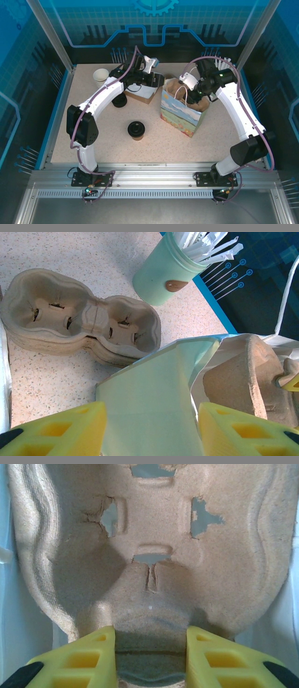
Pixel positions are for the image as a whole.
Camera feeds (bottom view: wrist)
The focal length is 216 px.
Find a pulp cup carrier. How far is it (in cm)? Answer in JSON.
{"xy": [147, 522], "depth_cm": 10.2}
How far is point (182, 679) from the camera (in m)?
0.087
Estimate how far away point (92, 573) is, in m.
0.095
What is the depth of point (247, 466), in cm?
8.1
